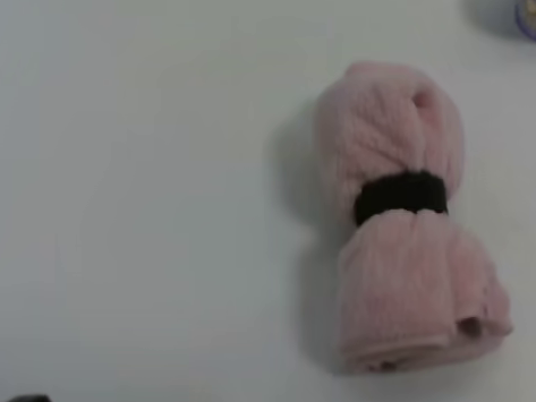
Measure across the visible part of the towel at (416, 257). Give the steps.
Actual size ≈ 16.4 cm
Edge pixels: (394, 65), (429, 364)
Apparent size = √((429 - 394)² + (364 - 65)²) = 301 px
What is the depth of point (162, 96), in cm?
50.3
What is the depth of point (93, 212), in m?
0.46
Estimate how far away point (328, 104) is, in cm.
39.1
